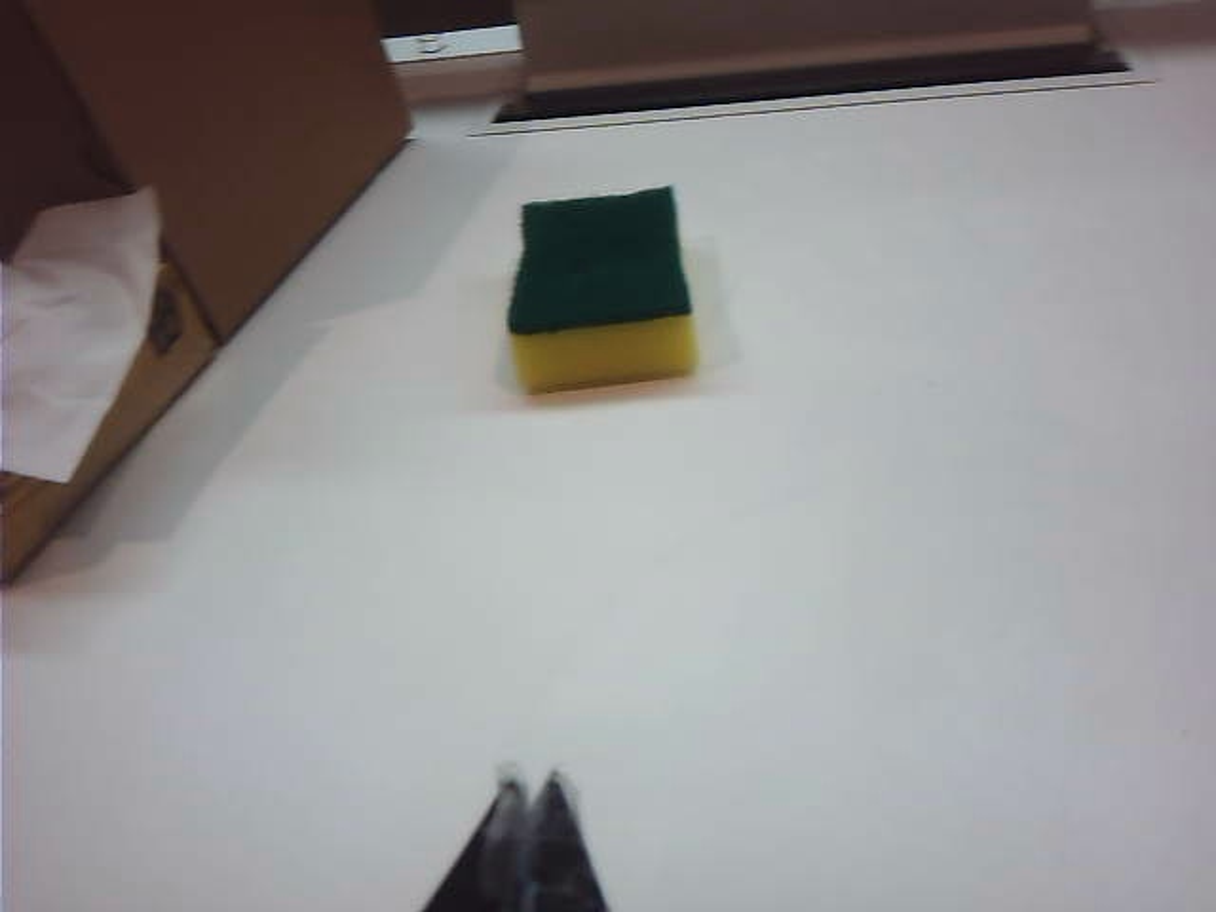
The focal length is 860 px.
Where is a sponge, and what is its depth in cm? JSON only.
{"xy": [601, 312], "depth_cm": 31.8}
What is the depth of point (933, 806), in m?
0.196
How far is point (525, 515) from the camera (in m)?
0.285
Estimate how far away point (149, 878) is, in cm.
21.0
